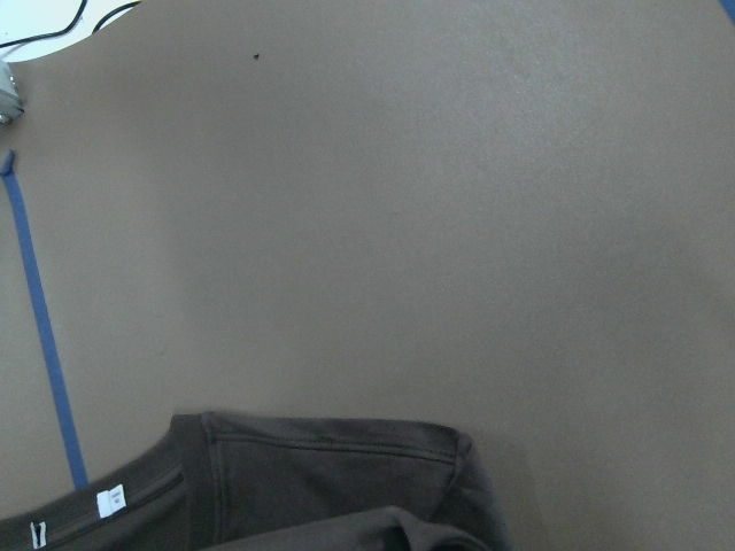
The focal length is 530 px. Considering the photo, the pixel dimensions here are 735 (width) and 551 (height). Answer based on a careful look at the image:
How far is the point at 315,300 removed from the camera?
10.81 inches

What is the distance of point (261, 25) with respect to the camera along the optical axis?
308 millimetres

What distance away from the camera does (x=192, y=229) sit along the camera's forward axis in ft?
0.99

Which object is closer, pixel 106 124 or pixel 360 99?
pixel 360 99

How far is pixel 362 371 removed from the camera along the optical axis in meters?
0.26

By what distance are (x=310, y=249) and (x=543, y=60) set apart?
0.15 m

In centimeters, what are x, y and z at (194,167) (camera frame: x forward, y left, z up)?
(30.8, 10.1, 6.2)

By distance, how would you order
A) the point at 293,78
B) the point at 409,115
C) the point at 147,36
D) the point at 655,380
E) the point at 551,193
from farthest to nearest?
the point at 147,36 → the point at 293,78 → the point at 409,115 → the point at 551,193 → the point at 655,380

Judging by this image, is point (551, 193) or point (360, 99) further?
point (360, 99)

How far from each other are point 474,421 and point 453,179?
11.6 cm

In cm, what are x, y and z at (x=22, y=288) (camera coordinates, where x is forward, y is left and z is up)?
(33.4, 21.9, -0.9)

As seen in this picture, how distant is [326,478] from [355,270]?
10.2 centimetres

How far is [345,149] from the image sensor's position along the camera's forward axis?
28.1 cm

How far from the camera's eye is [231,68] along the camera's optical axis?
0.31 meters

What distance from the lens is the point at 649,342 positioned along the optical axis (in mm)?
226

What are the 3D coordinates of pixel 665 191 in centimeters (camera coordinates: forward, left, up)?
(23.3, -13.0, 3.6)

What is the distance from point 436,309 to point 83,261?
219 mm

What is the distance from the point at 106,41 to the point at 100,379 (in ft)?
0.70

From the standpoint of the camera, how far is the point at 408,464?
0.806ft

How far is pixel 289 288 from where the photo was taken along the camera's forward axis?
0.917 feet

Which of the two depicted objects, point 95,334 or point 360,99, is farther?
point 95,334

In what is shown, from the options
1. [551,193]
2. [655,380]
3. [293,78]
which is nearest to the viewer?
[655,380]

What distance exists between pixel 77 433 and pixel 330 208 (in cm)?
19.7
